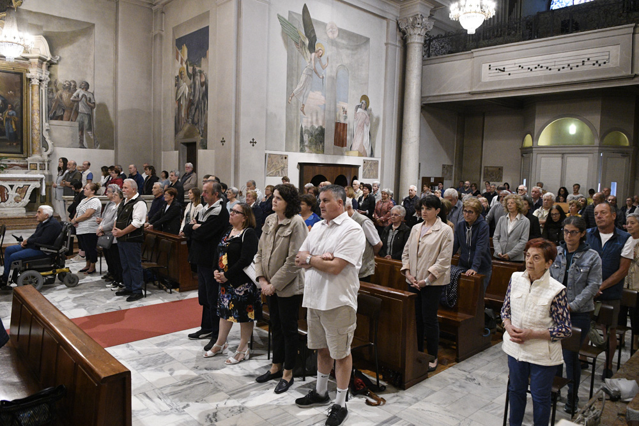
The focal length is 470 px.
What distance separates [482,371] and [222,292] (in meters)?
2.70

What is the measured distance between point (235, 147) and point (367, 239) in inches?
288

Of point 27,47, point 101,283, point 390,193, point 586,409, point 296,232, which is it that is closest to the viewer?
point 586,409

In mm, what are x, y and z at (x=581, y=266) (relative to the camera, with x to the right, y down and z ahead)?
(2144, 440, 3877)

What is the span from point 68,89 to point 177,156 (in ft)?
11.0

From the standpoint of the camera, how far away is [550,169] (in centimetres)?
1441

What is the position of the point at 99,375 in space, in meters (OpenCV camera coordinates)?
(-1.08, 0.80, 2.33)

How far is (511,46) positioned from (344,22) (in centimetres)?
471

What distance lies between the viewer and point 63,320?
309 cm

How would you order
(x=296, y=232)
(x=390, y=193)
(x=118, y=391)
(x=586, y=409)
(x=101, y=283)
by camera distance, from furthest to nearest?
(x=390, y=193) → (x=101, y=283) → (x=296, y=232) → (x=586, y=409) → (x=118, y=391)

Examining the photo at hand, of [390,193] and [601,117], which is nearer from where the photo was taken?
[390,193]

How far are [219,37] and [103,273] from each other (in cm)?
652

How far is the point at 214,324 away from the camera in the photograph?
5137 mm

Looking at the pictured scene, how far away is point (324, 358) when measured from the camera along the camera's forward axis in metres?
3.66

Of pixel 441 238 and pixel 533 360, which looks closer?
pixel 533 360

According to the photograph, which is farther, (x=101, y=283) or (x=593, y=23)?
(x=593, y=23)

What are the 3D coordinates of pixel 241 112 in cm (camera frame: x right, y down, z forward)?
(-188, -240, 1134)

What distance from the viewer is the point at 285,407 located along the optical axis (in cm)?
384

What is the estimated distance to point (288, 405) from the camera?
153 inches

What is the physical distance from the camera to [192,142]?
13070 millimetres

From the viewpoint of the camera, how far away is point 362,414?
377 cm

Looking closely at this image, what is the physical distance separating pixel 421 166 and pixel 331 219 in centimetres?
1375

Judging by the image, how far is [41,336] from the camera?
322 centimetres
